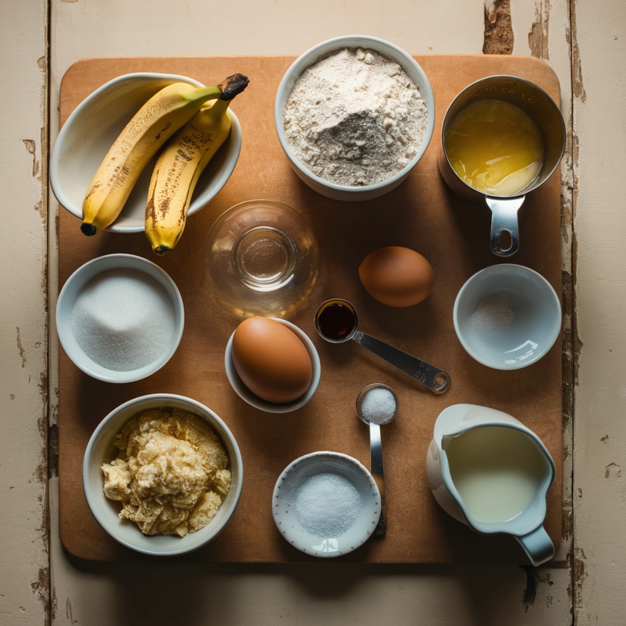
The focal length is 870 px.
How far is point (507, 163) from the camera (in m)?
0.616
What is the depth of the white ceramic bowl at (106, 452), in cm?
61.5
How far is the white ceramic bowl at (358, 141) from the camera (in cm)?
60.5
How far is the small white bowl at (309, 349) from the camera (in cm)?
62.6
